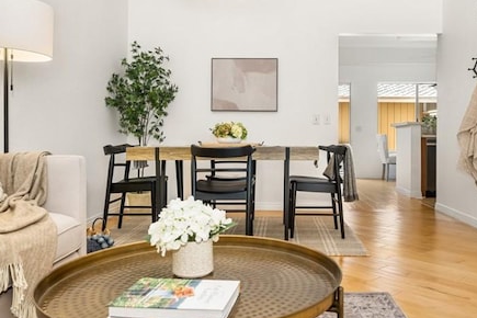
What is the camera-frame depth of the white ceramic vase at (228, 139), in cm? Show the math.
Opposite edges: (216, 139), (241, 140)
Real size parallel to the image plane: about 21.3 cm
Size in the image = sqrt((241 - 216)^2 + (140 - 139)^2) = 25 px
Focal length: about 410 px
Depth = focal length * real size / size in the image = 410 * 21.3 / 25 = 349.3 cm
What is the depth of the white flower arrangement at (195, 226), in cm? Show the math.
Opposite edges: (149, 243), (231, 219)
Real size parallel to the image plane: about 24.3 cm
Size in the image = sqrt((231 - 149)^2 + (243 - 219)^2) = 85 px
Depth = focal length * real size / size in the image = 410 * 24.3 / 85 = 117.2 cm
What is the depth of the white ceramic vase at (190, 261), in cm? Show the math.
Opposite edges: (171, 259), (213, 259)
Real size parallel to the image plane: about 12.1 cm
Size in the image = 213 - 171 = 42 px
Depth = focal length * real size / size in the image = 410 * 12.1 / 42 = 118.1 cm
